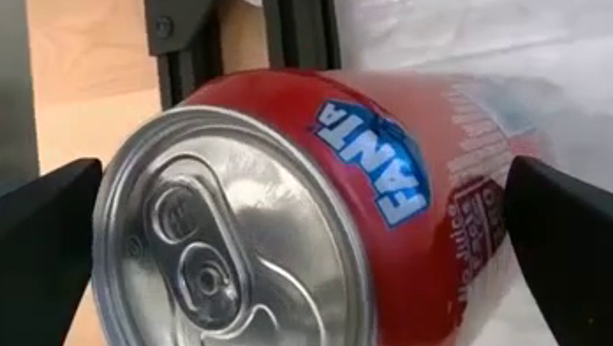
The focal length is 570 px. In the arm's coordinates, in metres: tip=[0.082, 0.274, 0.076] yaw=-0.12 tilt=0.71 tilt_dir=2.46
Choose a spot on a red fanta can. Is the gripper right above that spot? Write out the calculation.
Red fanta can: at (370, 207)
Where the gripper would land: (287, 188)
Gap right in the image ~ 0.024 m
Gap up in the image ~ 0.002 m
Image right, in the arm's axes = (cos(yaw), sin(yaw)) = (cos(-0.12), sin(-0.12)) = (0.993, -0.120)
Image up, in the arm's axes = (-sin(yaw), cos(yaw)) = (0.120, 0.993)
Move = gap right * image right + gap up * image up = 0.024 * (0.993, -0.120) + 0.002 * (0.120, 0.993) = (0.024, -0.001) m
New position = tip + move = (0.082, 0.274) + (0.024, -0.001) = (0.106, 0.273) m
Length of the move = sqrt(0.024**2 + (-0.001)**2) = 0.024 m
Lined up (within 0.02 m)? 0.024 >= 0.02, so no
